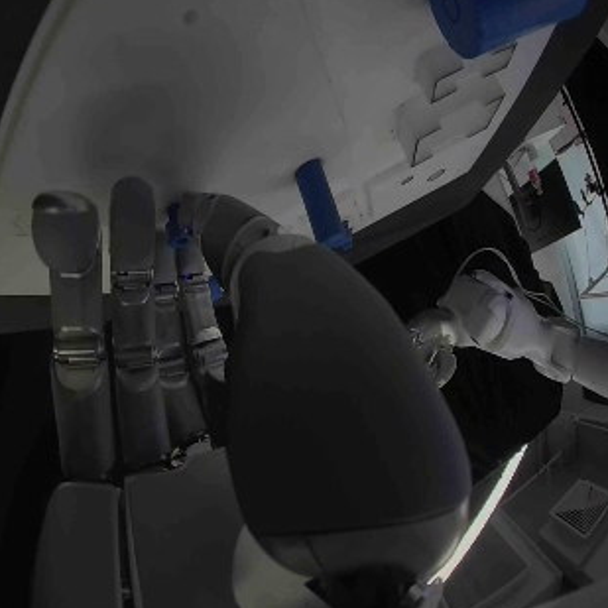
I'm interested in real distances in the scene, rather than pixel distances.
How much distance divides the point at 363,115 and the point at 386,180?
0.115 m

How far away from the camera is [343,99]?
0.105m

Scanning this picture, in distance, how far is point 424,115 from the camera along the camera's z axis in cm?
12.7

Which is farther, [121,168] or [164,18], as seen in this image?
[121,168]

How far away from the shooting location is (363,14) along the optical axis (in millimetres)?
67

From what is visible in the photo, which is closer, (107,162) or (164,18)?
(164,18)

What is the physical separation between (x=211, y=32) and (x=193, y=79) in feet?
0.049

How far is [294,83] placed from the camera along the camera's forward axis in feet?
0.277

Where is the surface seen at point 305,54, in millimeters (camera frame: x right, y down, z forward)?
(3, -67, 75)

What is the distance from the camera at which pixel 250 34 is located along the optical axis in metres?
0.059

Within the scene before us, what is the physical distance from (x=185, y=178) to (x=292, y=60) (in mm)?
60

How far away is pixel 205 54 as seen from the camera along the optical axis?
0.189ft

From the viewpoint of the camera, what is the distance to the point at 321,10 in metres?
0.061

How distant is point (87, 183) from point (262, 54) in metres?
0.075

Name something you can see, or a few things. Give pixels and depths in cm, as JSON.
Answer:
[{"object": "upright peg", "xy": [317, 191], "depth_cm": 13.1}]

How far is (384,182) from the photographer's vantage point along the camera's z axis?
23.0 cm

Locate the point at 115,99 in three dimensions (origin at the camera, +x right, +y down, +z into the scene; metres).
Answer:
(-0.052, -0.047, 0.054)
